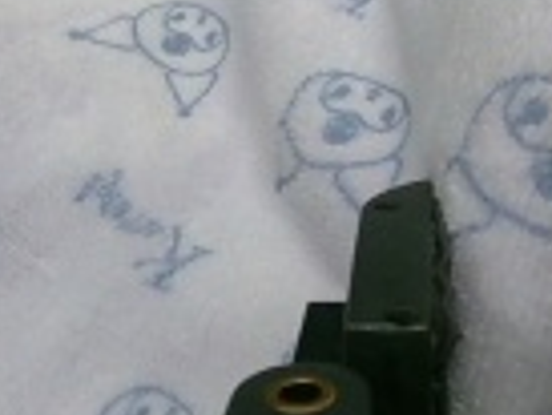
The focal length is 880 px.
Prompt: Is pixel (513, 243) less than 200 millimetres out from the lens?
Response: Yes.

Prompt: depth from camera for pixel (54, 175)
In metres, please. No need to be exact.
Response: 0.13 metres.

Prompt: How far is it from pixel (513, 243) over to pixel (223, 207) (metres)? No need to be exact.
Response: 0.05 metres.

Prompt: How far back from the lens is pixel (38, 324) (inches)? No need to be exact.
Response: 5 inches.

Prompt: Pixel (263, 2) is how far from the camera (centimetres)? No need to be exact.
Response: 16 centimetres.

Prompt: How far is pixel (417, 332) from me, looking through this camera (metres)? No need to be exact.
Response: 0.07 metres.

